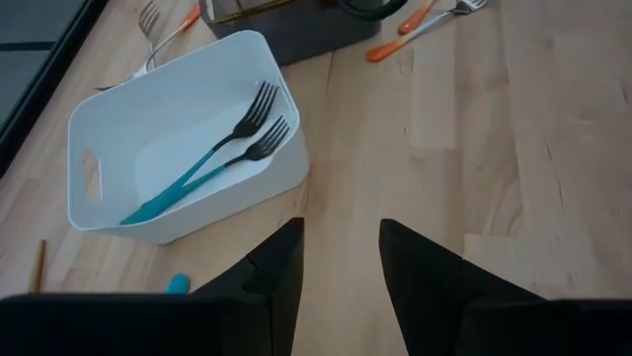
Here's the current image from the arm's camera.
> For this photo, is pixel <161, 234> or pixel <141, 58> closer to the camera?
pixel <161, 234>
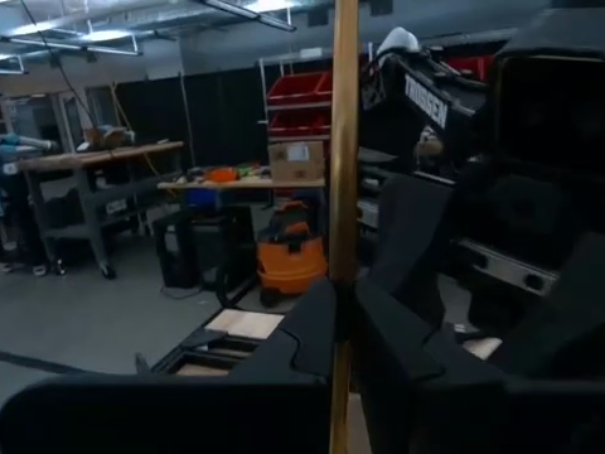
> For this photo, is pixel <117, 226> or pixel <285, 146> closer to the camera?
pixel <285, 146>
